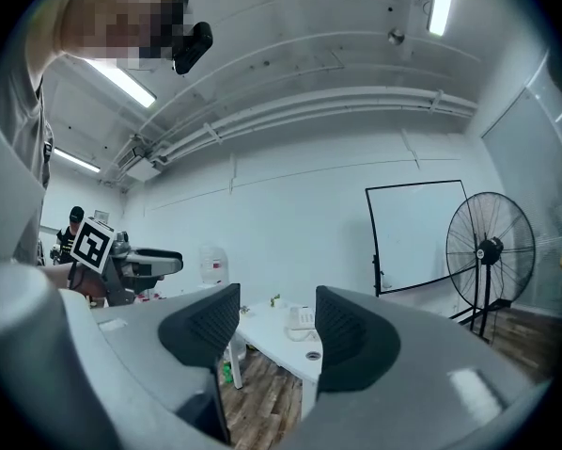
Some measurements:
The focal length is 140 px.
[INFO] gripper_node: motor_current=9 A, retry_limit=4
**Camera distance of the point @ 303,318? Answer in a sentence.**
From where the picture was taken, the point @ 303,318 is about 2.6 ft away.

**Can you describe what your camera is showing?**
Your two dark-tipped gripper jaws are in front of a white table in a white-walled room with a whiteboard, a large black fan, and people on the left.

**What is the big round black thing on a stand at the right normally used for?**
Blowing air to cool a room

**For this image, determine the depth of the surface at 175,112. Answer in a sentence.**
The surface at 175,112 sits 5.6 ft from the camera.

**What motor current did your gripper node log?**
9 A

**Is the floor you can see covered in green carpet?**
No, the visible floor has a brown wood-look surface.

